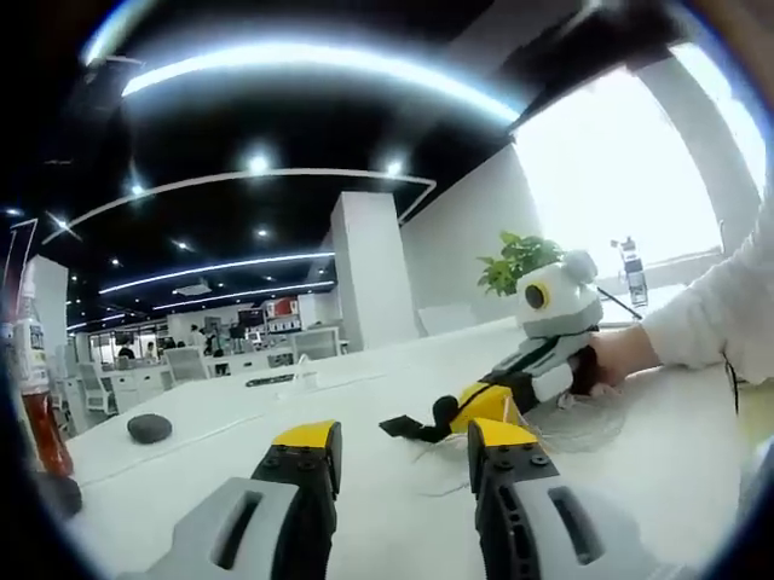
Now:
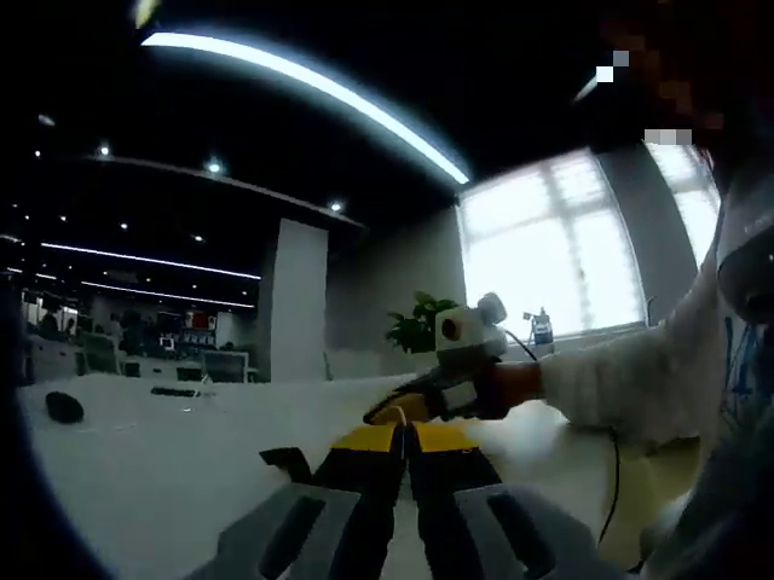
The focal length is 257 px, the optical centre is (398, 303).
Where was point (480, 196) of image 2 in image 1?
[536, 129]
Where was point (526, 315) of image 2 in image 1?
[613, 243]
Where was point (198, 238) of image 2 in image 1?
[261, 233]
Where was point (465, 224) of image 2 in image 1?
[526, 161]
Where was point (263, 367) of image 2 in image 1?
[353, 338]
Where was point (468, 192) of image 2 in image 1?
[522, 128]
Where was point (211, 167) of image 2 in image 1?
[253, 165]
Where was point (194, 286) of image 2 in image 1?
[268, 278]
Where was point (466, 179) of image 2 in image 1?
[517, 115]
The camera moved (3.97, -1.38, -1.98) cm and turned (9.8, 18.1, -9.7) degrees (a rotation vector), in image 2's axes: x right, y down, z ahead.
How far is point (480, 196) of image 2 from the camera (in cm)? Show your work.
Same point in image 1: (536, 129)
Lens distortion: too large to triangulate
Depth by eye ~ 239.8 cm
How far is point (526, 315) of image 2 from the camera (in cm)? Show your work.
Same point in image 1: (613, 243)
Lens distortion: too large to triangulate
Depth by eye ~ 86.6 cm
